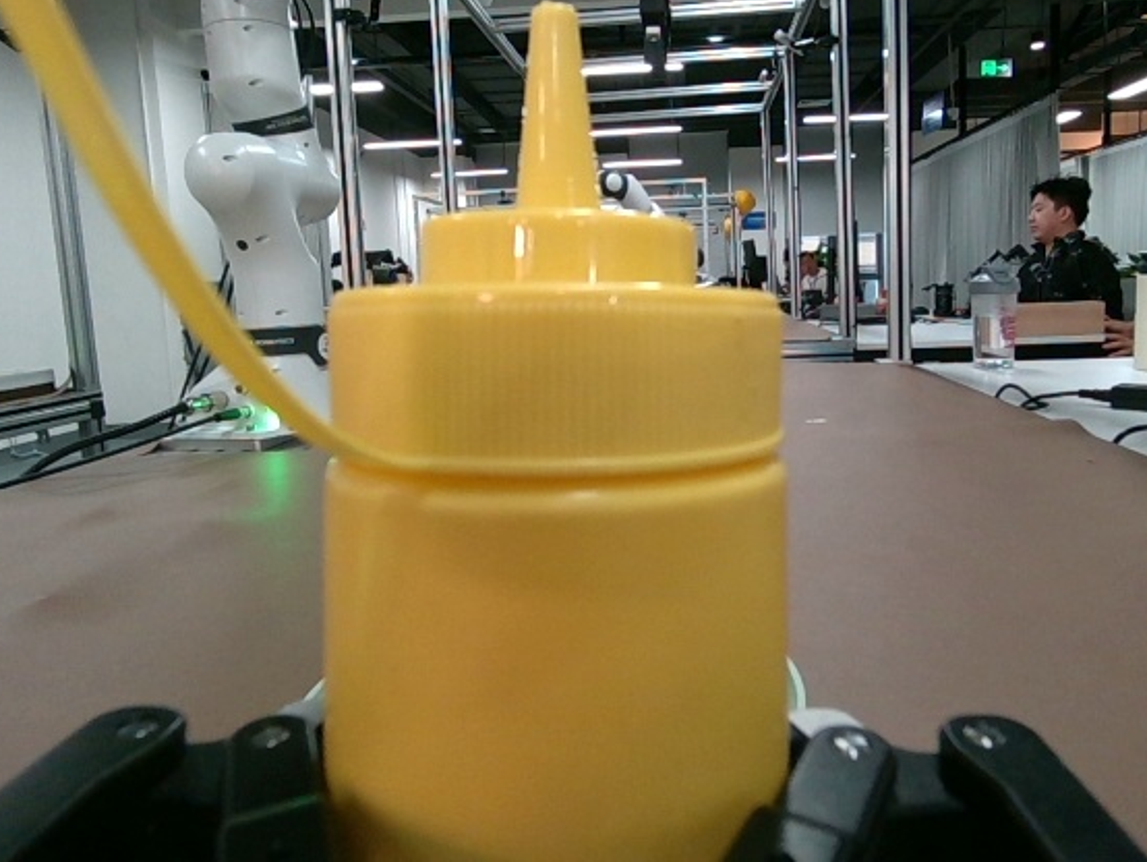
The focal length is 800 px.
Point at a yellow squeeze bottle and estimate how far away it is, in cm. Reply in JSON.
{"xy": [560, 604], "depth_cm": 8.0}
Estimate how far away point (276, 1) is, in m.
1.01
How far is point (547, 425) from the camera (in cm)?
8.1
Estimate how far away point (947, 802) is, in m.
0.10
